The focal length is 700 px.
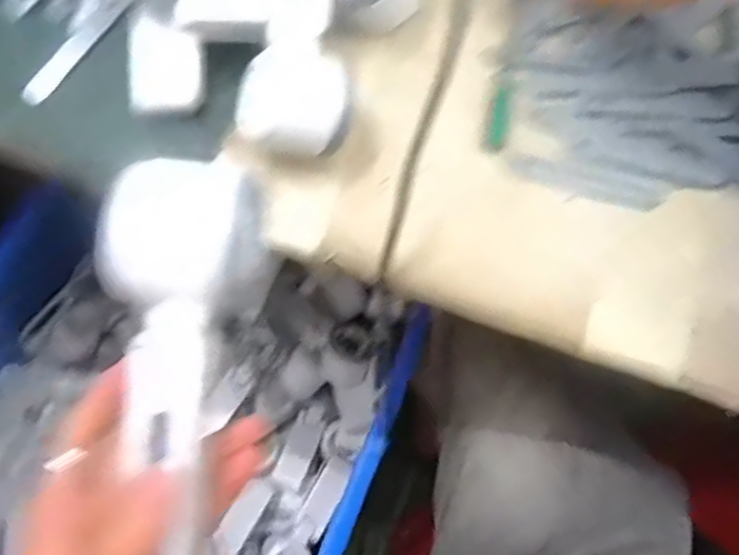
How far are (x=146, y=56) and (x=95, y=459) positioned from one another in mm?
250

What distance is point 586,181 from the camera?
45.0 cm

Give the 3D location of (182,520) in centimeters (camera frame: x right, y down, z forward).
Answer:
(-7.4, 9.5, 27.9)

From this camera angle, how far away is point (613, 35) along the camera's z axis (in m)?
0.468

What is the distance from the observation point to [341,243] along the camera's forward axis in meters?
0.429

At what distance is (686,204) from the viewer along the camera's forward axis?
442 mm

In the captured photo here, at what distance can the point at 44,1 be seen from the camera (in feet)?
1.493

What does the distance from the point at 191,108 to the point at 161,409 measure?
231 mm

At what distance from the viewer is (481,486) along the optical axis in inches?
22.37

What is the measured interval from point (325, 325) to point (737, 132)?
51.5 cm

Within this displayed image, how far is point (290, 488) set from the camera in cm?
86.9

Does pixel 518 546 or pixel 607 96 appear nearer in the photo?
pixel 607 96

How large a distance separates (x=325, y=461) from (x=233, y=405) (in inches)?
5.95

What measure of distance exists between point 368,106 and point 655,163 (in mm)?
181

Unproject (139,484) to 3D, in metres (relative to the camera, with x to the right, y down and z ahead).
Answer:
(-0.087, 0.078, 0.266)

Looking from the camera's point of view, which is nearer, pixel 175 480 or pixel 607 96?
pixel 175 480

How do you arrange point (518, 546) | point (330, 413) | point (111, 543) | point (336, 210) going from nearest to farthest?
point (111, 543), point (336, 210), point (518, 546), point (330, 413)

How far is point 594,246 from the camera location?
443 millimetres

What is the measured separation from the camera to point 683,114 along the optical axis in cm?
45.4

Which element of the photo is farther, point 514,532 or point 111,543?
point 514,532

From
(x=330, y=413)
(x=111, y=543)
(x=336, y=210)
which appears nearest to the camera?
(x=111, y=543)

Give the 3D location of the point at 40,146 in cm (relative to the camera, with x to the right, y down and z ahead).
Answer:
(-22.1, -8.7, 45.1)

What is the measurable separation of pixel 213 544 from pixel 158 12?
601 millimetres
